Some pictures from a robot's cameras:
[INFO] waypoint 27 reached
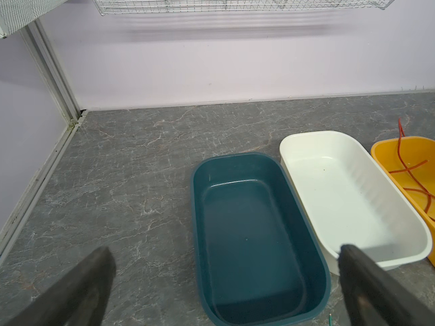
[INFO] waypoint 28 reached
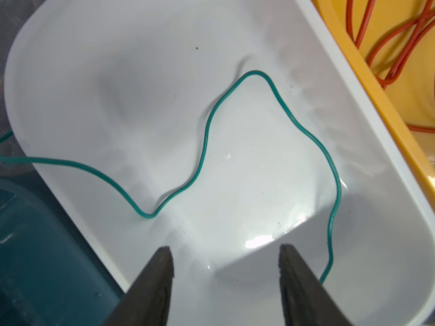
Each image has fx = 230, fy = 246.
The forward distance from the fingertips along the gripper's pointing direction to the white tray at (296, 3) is 6 cm.
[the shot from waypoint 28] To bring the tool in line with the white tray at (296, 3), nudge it right.
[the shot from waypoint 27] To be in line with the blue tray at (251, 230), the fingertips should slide 5 cm to the right.
